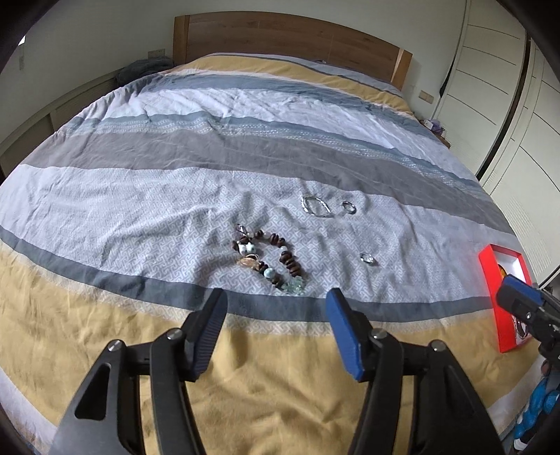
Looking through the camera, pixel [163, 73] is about 0.85 m away.
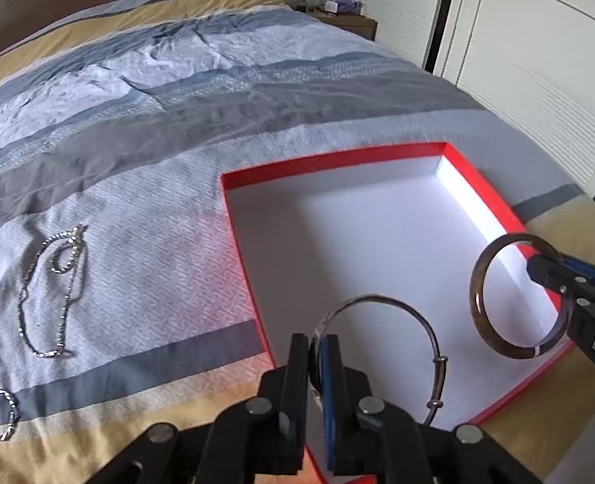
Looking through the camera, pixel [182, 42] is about 0.62 m away.
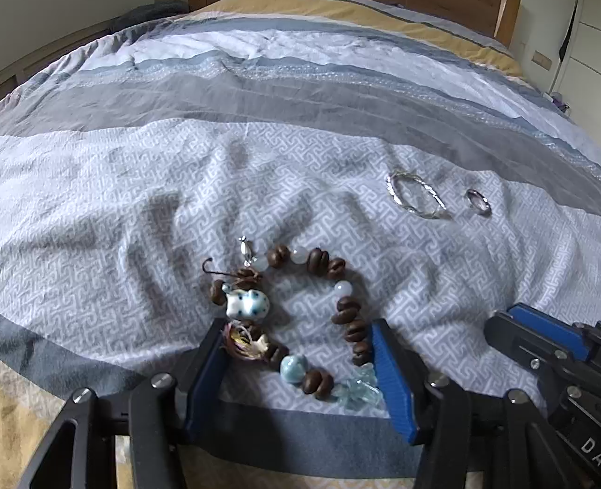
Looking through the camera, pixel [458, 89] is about 0.39 m away.
